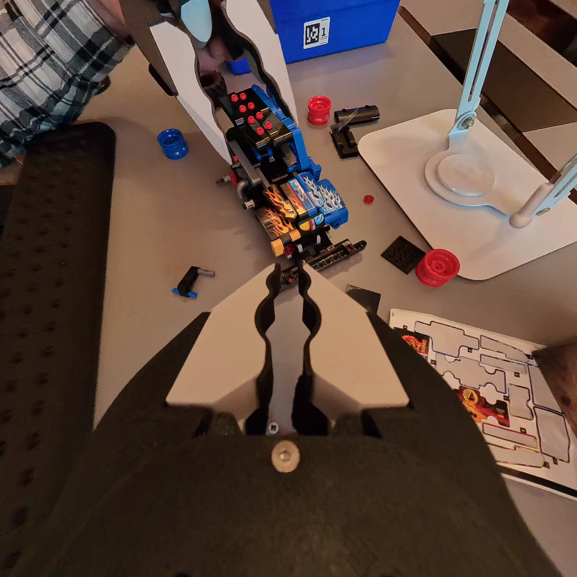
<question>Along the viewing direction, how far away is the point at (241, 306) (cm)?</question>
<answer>roughly 9.7 centimetres</answer>
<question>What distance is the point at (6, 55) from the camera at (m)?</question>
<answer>roughly 0.240 metres</answer>
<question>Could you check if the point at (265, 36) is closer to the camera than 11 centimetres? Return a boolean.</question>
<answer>false</answer>
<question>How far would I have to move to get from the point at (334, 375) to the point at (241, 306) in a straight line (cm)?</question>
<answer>roughly 4.5 centimetres</answer>
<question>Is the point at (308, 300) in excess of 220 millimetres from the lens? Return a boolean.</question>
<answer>false</answer>
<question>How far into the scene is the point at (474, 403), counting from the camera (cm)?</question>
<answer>roughly 19.3 centimetres</answer>
